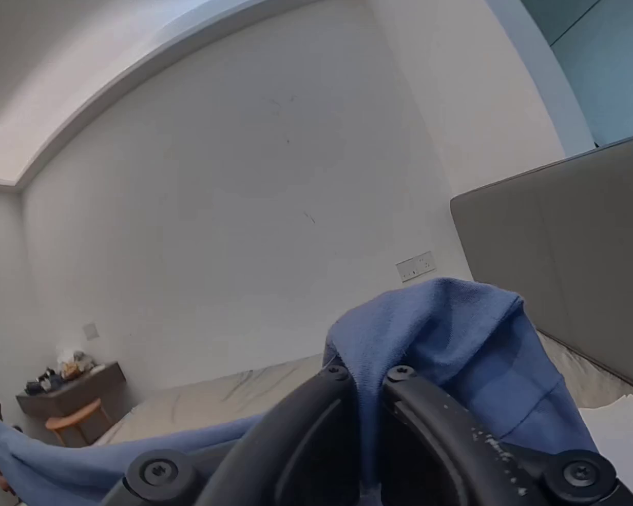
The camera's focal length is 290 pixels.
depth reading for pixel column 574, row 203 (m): 0.4
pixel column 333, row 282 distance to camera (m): 1.4
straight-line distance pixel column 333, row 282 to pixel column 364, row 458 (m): 1.3
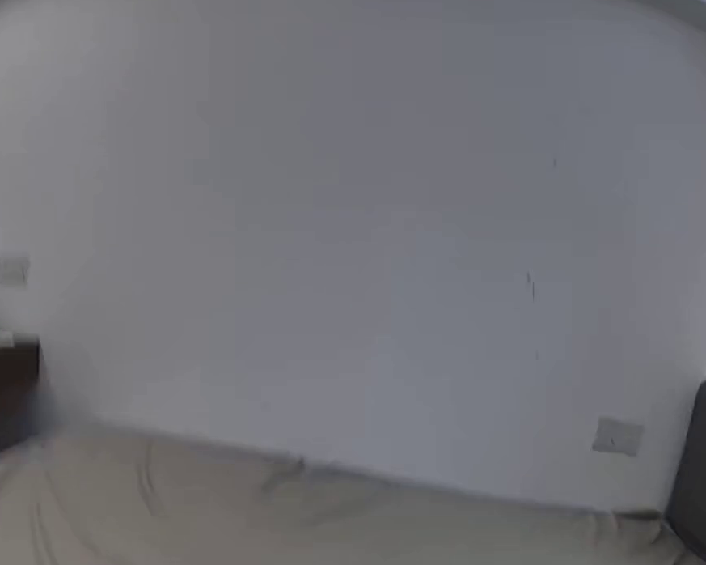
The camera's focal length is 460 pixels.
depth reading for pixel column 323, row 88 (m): 1.4
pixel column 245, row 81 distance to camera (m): 1.5
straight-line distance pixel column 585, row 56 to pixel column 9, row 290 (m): 2.2
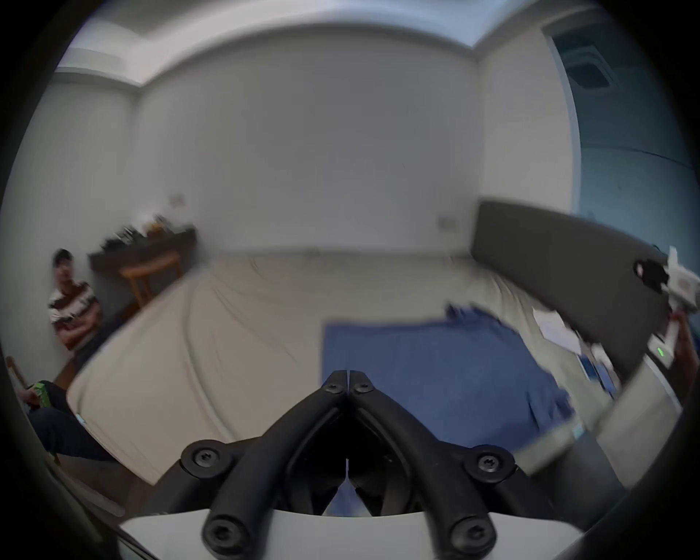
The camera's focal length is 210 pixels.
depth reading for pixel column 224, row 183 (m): 1.2
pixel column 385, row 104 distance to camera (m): 1.1
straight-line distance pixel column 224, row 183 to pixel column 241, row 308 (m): 1.1
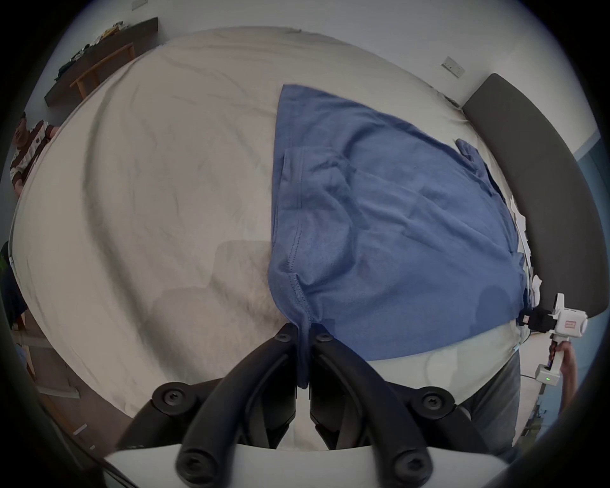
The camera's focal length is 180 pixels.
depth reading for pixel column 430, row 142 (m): 0.2
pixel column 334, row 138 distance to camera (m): 0.2
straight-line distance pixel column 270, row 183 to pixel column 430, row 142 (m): 0.3
